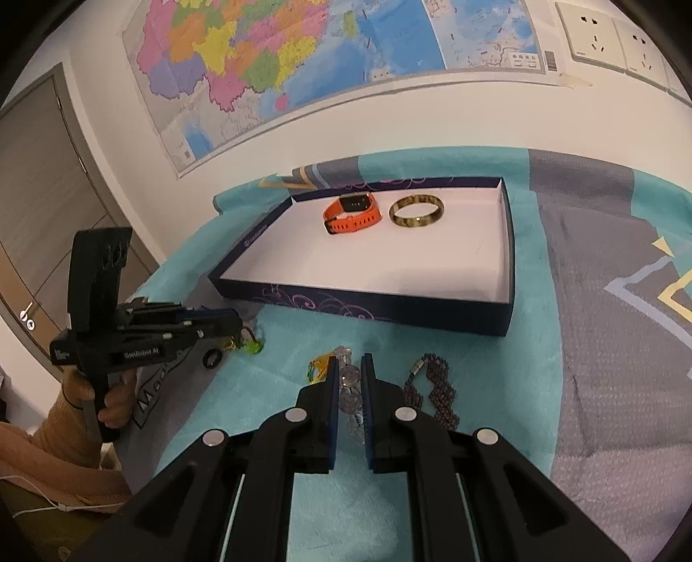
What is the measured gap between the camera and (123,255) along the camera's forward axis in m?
0.173

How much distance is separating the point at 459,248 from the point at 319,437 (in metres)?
0.201

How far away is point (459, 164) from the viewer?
303mm

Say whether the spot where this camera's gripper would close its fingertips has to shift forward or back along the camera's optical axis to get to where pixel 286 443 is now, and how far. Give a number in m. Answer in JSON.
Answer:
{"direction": "back", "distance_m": 0.063}

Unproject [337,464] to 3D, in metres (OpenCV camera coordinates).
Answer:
(-0.006, 0.093, 0.129)

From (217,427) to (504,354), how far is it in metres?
0.208

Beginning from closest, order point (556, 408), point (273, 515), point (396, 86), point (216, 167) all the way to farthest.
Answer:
point (273, 515)
point (556, 408)
point (396, 86)
point (216, 167)

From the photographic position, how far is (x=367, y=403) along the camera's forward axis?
0.088 m

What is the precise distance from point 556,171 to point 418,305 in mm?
290

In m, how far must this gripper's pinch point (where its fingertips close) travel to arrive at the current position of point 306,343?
0.079

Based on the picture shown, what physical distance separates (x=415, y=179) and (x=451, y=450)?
0.290m

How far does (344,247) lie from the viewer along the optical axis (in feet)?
0.902

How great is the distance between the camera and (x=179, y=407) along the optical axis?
0.192 meters

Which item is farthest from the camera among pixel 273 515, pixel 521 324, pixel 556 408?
pixel 521 324

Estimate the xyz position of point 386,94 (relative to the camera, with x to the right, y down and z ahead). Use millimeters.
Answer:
(54, -290, 291)

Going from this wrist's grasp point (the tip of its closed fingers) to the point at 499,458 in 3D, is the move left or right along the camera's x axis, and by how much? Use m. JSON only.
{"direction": "right", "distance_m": 0.041}

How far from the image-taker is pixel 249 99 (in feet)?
1.213

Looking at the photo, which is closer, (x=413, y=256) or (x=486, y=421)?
(x=486, y=421)

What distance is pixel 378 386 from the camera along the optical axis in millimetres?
97

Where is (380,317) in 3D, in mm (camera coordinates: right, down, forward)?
(23, 14, 187)

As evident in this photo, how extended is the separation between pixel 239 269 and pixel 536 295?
12.08 inches

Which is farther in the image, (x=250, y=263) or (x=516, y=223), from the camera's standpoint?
(x=250, y=263)

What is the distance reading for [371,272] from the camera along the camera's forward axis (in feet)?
0.768

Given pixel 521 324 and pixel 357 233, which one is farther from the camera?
pixel 357 233

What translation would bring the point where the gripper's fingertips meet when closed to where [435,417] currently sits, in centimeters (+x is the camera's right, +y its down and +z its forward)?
(4.7, 2.9, 0.1)

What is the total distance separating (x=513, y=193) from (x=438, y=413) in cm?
26.1

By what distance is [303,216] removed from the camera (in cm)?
36.2
